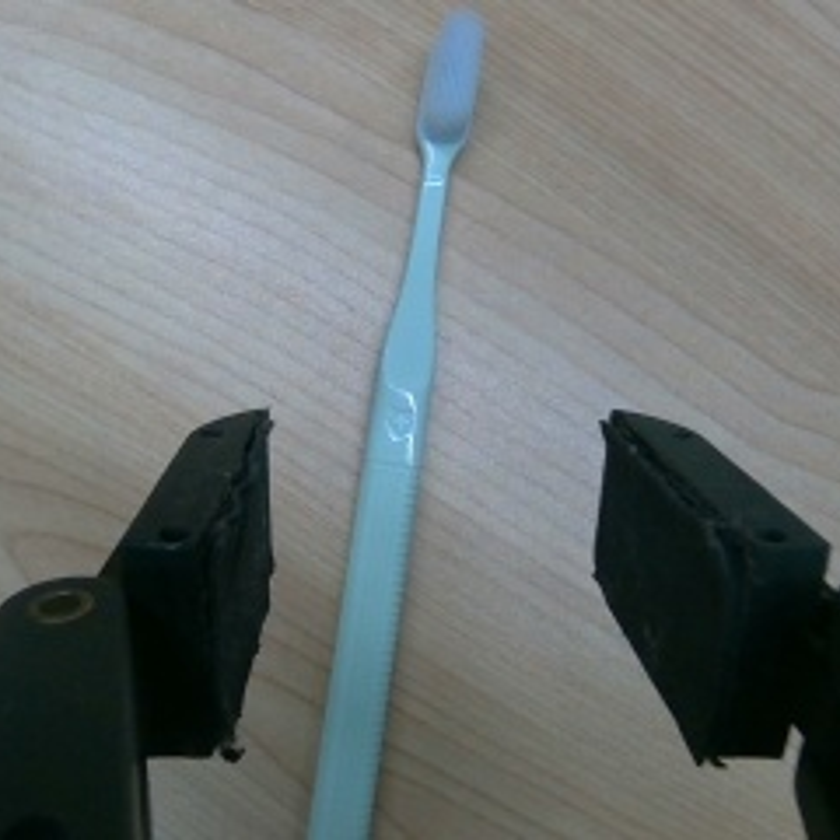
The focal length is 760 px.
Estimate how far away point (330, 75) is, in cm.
18.1
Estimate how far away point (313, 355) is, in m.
0.17
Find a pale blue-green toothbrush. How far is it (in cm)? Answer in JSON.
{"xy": [414, 351], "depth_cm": 17.1}
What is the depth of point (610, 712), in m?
0.17
